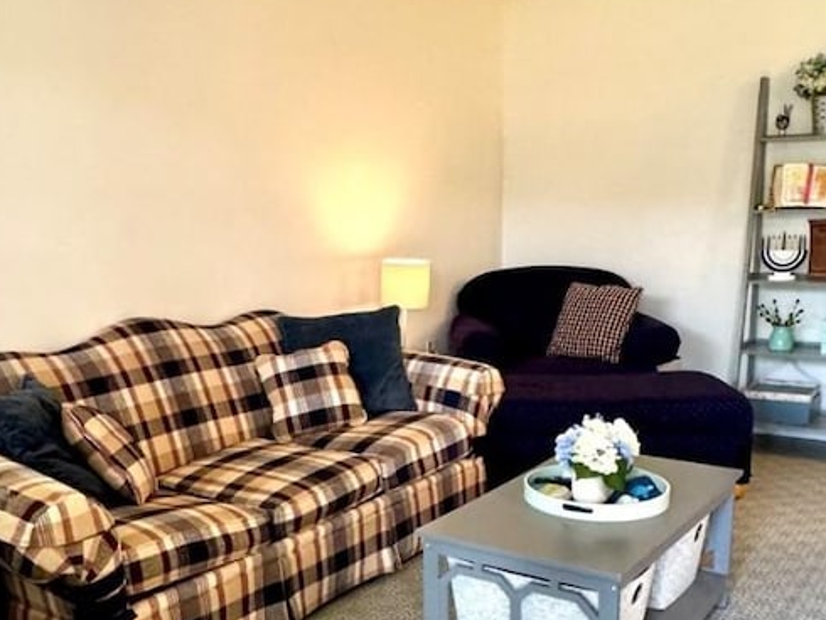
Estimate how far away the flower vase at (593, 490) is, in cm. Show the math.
Edge pixels: (571, 490), (612, 490)
True span ≈ 11.4 cm
Apparent span = 612 − 571 = 41 px
Focal length ≈ 910 px
Depth = focal length × true span / apparent span = 910 × 11.4 / 41 = 253.0 cm
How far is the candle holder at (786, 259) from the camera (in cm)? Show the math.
Edge pixels: (783, 231), (783, 281)
True span ≈ 25.8 cm
Apparent span = 281 − 231 = 50 px
Depth = focal length × true span / apparent span = 910 × 25.8 / 50 = 469.6 cm
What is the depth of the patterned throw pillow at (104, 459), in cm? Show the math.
Edge pixels: (66, 402), (151, 498)
True span ≈ 36.8 cm
Apparent span = √((151 − 66)² + (498 − 402)²) = 128 px
Depth = focal length × true span / apparent span = 910 × 36.8 / 128 = 261.6 cm
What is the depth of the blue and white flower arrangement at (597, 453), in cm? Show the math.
Edge pixels: (553, 452), (640, 452)
True span ≈ 23.9 cm
Apparent span = 640 − 553 = 87 px
Depth = focal length × true span / apparent span = 910 × 23.9 / 87 = 250.0 cm
